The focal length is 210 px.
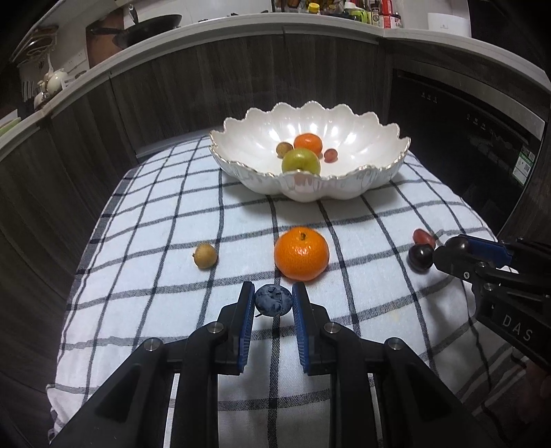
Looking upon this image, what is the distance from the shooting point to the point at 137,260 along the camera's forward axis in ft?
0.676

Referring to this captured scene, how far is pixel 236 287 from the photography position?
7.05 inches

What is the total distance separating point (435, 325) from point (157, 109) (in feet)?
2.750

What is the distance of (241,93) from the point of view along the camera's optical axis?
578 mm

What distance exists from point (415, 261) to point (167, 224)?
0.279m

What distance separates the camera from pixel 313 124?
0.363m

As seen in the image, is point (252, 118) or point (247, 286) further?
point (252, 118)

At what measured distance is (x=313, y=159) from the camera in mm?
237

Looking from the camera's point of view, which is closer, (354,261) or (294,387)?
(294,387)

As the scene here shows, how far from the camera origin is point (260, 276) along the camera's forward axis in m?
0.186

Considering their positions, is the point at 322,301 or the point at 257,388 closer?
the point at 257,388

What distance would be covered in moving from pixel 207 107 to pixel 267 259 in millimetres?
632

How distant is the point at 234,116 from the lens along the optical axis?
637 mm

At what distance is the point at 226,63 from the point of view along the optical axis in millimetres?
492

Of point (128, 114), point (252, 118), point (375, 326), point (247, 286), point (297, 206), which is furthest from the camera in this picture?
point (128, 114)

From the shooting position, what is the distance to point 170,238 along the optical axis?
226 millimetres

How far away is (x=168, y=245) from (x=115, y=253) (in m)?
0.083

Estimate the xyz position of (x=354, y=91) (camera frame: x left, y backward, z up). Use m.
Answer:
(-0.303, -0.611, 0.529)

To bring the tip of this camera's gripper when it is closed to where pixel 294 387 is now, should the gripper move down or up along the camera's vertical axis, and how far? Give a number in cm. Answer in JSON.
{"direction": "down", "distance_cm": 7.0}

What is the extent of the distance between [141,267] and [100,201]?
2.801 feet

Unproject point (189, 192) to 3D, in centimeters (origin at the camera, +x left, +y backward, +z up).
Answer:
(12.1, -28.7, 6.1)

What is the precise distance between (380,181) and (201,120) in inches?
25.16

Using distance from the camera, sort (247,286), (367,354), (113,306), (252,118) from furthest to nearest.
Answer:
(252,118)
(113,306)
(247,286)
(367,354)

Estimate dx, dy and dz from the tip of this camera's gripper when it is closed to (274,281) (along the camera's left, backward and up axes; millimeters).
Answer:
(-2, -50, -6)

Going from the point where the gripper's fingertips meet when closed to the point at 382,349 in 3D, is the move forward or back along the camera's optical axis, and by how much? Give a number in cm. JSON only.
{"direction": "back", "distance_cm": 6.9}

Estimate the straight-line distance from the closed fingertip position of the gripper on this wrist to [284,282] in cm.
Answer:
5.0

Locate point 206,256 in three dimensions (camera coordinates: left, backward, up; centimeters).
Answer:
(6.1, -18.9, -2.0)
